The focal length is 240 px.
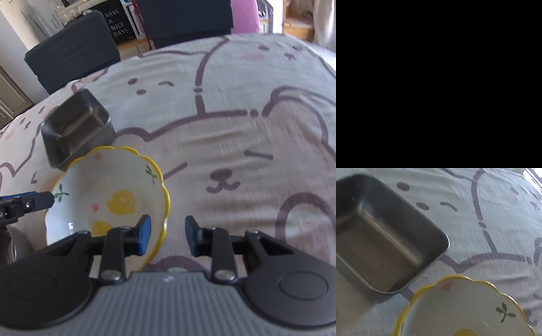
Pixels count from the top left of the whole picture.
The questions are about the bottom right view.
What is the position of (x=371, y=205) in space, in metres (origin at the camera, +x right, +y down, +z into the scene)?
(-0.076, -0.056, 0.272)

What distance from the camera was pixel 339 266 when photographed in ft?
0.661

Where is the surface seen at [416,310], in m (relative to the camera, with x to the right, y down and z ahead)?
(-0.017, 0.044, 0.180)

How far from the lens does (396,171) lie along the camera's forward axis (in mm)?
373

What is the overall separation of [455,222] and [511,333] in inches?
6.97

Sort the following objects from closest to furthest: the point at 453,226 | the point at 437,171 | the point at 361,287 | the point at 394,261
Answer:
the point at 361,287
the point at 394,261
the point at 453,226
the point at 437,171

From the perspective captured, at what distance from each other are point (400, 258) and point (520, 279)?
0.181 m

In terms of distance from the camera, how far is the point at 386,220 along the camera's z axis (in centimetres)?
27.1

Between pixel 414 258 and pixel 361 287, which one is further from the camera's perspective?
pixel 414 258

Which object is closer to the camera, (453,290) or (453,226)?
(453,290)

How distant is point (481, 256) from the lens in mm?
329

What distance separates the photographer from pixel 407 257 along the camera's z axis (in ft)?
0.877

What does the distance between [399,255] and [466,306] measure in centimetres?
9.4

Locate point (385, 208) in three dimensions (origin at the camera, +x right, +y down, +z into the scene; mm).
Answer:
(-60, -51, 267)

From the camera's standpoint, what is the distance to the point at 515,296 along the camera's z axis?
1.021ft

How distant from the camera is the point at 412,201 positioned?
1.109 feet

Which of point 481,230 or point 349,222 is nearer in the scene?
point 349,222

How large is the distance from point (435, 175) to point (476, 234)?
0.439 ft

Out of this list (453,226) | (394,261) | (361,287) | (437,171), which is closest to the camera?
(361,287)

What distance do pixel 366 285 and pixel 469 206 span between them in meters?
0.256

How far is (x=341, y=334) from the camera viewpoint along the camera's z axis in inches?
7.36

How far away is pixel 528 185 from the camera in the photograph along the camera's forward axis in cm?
58.7

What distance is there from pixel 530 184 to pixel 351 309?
56.9 cm
